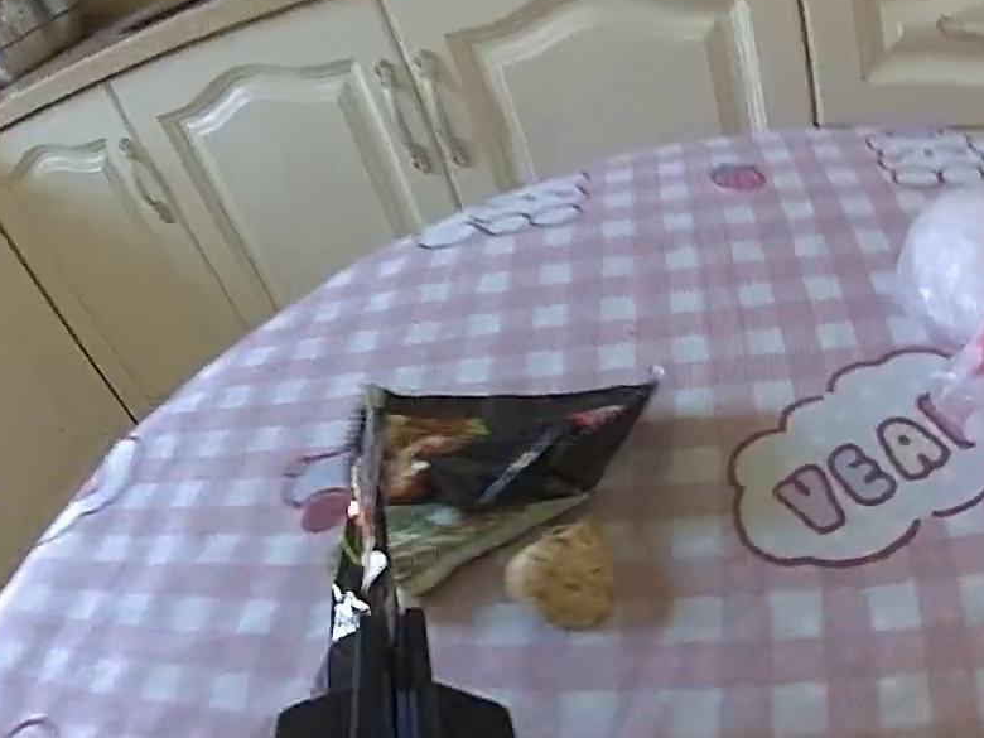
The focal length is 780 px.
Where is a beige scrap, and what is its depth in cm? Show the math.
Location: (562, 575)
Endpoints: (560, 526), (560, 628)
Size in pixels = 628 - 526 = 102 px
Real size ≈ 2.5 cm
Distance from the camera = focal length · real size / size in pixels = 780 · 2.5 / 102 = 19.1 cm
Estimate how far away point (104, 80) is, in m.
0.899
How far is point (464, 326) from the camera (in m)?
0.284
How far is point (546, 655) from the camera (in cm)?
17.9
